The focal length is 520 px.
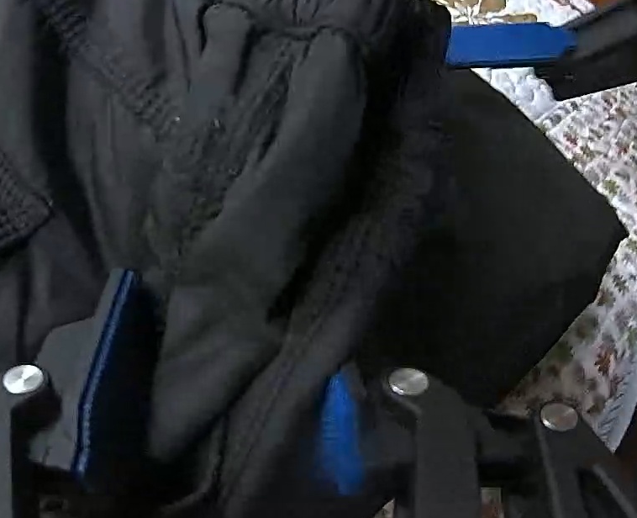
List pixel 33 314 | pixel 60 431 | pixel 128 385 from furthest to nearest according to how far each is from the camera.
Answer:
pixel 33 314, pixel 128 385, pixel 60 431

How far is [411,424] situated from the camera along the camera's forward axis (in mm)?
78

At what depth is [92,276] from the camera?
12.4 centimetres

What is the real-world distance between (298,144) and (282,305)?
3.2cm

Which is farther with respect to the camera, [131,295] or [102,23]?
[102,23]

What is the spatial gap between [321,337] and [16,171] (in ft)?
0.303

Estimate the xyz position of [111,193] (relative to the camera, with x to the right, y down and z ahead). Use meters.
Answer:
(-0.054, -0.016, 0.129)

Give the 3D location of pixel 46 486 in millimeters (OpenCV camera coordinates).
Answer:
(-37, 35, 63)

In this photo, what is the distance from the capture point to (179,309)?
10.3 centimetres

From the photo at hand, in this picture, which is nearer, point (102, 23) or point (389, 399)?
point (389, 399)

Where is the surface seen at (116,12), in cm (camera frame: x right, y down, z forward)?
(-6.1, -7.6, 14.0)

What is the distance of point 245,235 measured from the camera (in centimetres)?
10.1

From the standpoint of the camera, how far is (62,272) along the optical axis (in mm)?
121

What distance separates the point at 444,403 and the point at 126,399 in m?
0.054

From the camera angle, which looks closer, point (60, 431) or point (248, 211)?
point (60, 431)

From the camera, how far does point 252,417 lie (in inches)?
3.80

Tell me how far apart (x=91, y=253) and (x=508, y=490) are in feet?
0.360

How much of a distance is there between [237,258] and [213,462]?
41mm

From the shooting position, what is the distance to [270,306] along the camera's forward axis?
10.1cm

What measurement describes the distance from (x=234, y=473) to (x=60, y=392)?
0.126ft

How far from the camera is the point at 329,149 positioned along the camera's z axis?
0.103 m

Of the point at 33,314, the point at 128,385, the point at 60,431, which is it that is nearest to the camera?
the point at 60,431

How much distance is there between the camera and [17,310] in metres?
0.114
